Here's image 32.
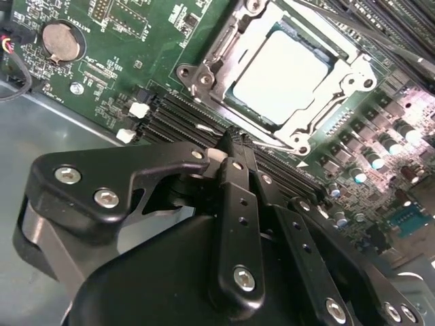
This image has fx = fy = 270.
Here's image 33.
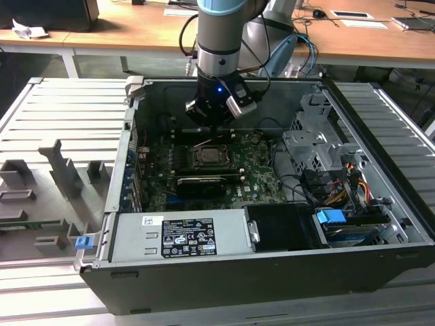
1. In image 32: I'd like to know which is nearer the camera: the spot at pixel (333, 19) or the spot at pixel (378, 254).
Pretty sure it's the spot at pixel (333, 19).
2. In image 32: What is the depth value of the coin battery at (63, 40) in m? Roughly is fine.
Estimated at 0.15m.
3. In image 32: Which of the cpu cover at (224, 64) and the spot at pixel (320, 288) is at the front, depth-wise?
Looks like the spot at pixel (320, 288).
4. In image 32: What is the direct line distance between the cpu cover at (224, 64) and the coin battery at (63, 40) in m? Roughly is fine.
0.09m
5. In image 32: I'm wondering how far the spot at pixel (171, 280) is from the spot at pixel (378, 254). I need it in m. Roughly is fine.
I'd say 0.20m.
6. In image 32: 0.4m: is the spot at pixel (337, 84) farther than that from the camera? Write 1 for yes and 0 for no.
0
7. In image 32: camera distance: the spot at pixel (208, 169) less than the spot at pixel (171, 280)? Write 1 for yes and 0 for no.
0
